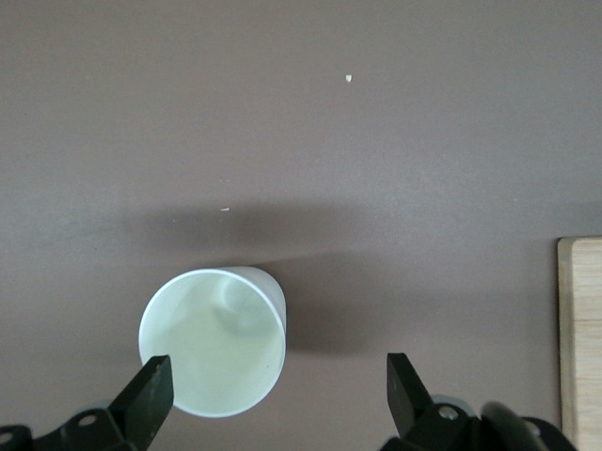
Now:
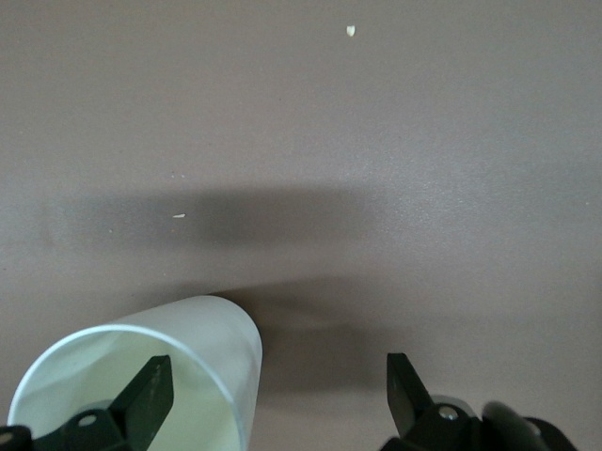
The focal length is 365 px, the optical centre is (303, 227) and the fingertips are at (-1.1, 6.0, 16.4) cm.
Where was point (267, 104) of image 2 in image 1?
[289, 129]
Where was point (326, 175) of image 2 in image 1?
[331, 179]
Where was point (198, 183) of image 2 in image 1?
[239, 186]
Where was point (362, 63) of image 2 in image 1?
[357, 101]
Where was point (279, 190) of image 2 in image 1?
[298, 191]
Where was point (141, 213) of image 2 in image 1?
[197, 208]
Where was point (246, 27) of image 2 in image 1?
[273, 74]
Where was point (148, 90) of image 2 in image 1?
[201, 118]
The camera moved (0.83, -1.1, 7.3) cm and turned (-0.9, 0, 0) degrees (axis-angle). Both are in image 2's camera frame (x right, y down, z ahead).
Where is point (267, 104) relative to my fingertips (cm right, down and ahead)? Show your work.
Same point in image 1: (289, 129)
Lens distortion: small
Without the rotation = (289, 129) rotated by (0.9, 0, 0) degrees = (289, 123)
Shift in x = 289 - 267 = 22 px
Pixels from centre = 289 - 303 = -14 px
Depth = (focal length * move right - pixels from centre * move ahead) / shift = (365 * 0.83 - (-14) * 7.3) / 22 = (302.95 - (-102.2)) / 22 = 405.15 / 22 = 18.4 cm
Right of the camera = (x - centre x) * depth / focal length = (267 - 303) * 18.4 / 365 = -1.8 cm
Down from the camera = (y - centre y) * depth / focal length = (104 - 227) * 18.4 / 365 = -6.2 cm
From the fingertips = (right, down, depth) - fingertips = (-1.8, -6.2, 18.4) - (-1.1, 6.0, 16.4) = (-0.7, -12.2, 2.0) cm
Between the fingers? no
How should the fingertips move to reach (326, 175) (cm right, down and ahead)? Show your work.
Same point in image 1: (331, 179)
Lens distortion: small
Without the rotation = (331, 179) rotated by (0.9, 0, 0) degrees = (331, 173)
Shift in x = 331 - 326 = 5 px, too small to triangulate
Estimated depth ≈ 18.3 cm
Right of the camera = (x - centre x) * depth / focal length = (326 - 303) * 18.3 / 365 = 1.2 cm
Down from the camera = (y - centre y) * depth / focal length = (175 - 227) * 18.3 / 365 = -2.6 cm
From the fingertips = (right, down, depth) - fingertips = (1.2, -2.6, 18.3) - (-1.1, 6.0, 16.4) = (2.3, -8.6, 1.9) cm
Between the fingers? no
